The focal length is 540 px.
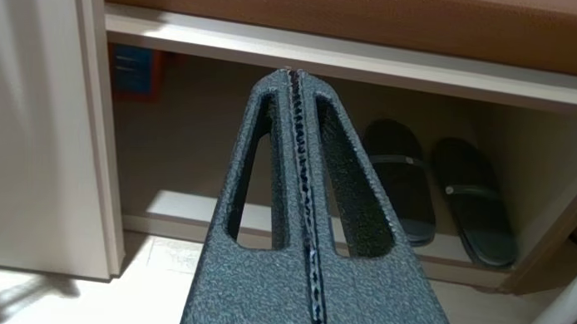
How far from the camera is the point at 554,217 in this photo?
82.2 centimetres

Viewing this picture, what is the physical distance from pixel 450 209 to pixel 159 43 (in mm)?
588

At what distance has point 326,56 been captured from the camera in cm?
64.6

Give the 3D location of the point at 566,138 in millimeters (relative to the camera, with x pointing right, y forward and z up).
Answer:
(392, 804, 36)

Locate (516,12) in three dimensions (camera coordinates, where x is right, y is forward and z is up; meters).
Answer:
(0.263, 0.641, 0.175)

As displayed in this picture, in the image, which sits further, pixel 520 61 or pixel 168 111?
pixel 168 111

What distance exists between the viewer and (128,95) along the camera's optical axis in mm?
1049

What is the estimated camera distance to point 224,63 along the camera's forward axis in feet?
3.751

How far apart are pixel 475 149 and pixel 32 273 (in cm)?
81.1

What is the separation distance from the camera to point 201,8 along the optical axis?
2.135 ft

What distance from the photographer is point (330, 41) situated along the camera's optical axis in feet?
2.183

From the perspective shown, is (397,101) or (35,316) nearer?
(35,316)

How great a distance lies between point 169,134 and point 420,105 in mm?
524

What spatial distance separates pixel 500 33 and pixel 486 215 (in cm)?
37.1

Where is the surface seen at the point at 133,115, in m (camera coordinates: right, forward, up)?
(-0.307, 1.020, 0.090)

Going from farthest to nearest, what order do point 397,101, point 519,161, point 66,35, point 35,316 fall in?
point 397,101, point 519,161, point 35,316, point 66,35

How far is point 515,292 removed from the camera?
963 millimetres

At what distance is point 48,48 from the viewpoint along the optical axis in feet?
1.735

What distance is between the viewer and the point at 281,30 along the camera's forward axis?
0.666 m

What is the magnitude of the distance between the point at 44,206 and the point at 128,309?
0.719ft

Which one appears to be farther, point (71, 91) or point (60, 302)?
point (60, 302)

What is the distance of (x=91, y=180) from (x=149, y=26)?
21.3cm

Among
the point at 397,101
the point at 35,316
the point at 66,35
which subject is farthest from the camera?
the point at 397,101
